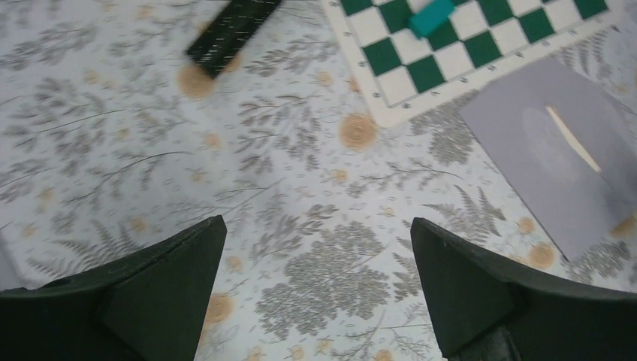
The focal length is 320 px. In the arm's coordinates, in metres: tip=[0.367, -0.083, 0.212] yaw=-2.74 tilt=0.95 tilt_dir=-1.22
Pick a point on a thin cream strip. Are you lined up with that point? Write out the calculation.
Thin cream strip: pixel (569, 137)
Where the gripper would land if it went straight down: (303, 215)
Offset right in the picture ≈ 0.310 m
Offset up in the picture ≈ 0.092 m
Picture right, in the arm's axes = (cos(yaw), sin(yaw)) = (cos(-2.74), sin(-2.74)) = (-0.920, -0.391)
Picture up, in the arm's axes = (-sin(yaw), cos(yaw)) = (0.391, -0.920)
Move = offset right * picture right + offset up * picture up = 0.310 * (-0.920, -0.391) + 0.092 * (0.391, -0.920) = (-0.249, -0.206) m
New position = tip + move = (0.367, -0.083) + (-0.249, -0.206) = (0.118, -0.289) m
Distance to move = sqrt((-0.249)^2 + (-0.206)^2) = 0.323 m
Lined up (within 0.02 m)? 0.323 >= 0.02, so no
